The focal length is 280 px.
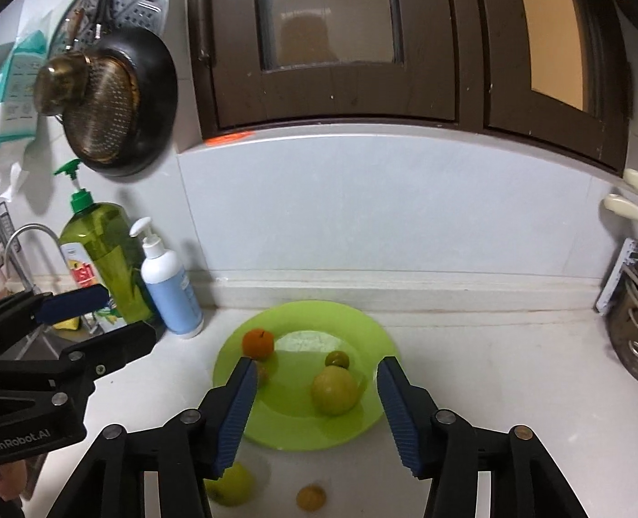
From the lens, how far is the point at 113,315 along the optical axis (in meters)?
0.314

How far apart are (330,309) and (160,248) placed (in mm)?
247

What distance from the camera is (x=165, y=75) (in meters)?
0.245

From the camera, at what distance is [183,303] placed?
34.9 centimetres

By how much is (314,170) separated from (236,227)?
0.444 ft

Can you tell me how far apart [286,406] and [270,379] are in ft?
0.146

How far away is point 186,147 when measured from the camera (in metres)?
0.337

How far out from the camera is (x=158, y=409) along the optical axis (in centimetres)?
27.2

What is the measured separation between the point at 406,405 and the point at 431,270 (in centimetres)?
32.8

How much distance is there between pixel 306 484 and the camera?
20.2 cm

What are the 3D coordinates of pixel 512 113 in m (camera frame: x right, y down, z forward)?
(0.278, -0.221, 0.296)

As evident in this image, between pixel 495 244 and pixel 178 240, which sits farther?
pixel 178 240

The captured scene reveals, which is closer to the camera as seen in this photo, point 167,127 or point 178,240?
point 167,127

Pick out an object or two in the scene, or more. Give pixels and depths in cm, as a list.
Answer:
- big green apple [334,390]: 25.0 cm

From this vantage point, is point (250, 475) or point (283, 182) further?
point (283, 182)

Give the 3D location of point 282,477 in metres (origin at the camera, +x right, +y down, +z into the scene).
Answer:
(-0.036, 0.209, 0.209)

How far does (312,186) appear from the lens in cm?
33.5

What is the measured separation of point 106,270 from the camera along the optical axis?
0.937 feet
